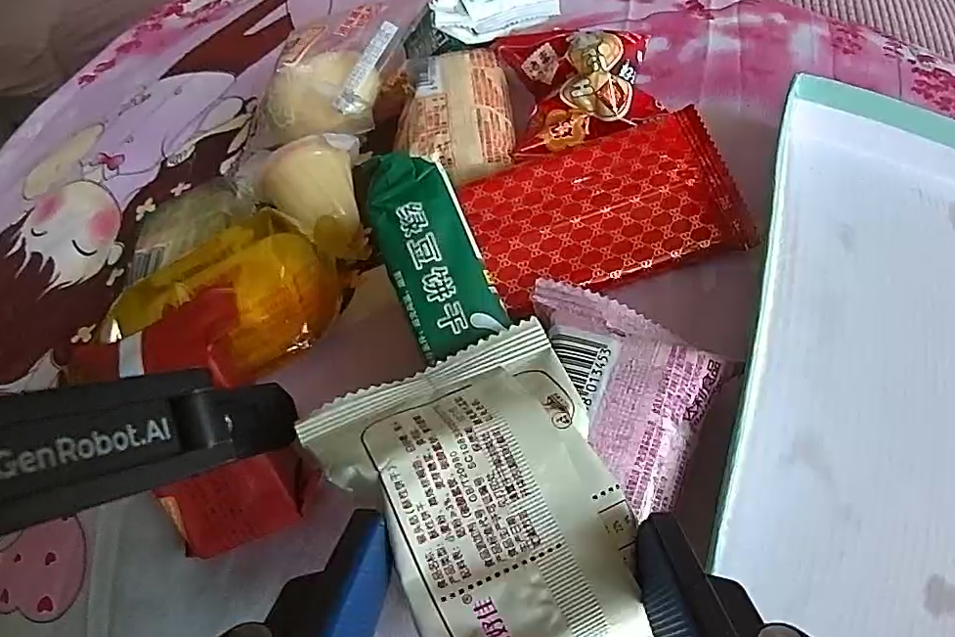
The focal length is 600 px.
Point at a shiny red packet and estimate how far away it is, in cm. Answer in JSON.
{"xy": [644, 198], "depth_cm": 20.1}
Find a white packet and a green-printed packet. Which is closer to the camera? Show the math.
White packet: pixel (508, 524), depth: about 11.4 cm
Green-printed packet: pixel (433, 260), depth: about 15.9 cm
Compare the depths: 11.4 < 15.9
Closer to the camera: white packet
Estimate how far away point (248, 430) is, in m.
0.14
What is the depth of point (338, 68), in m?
0.23
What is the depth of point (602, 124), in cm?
21.9
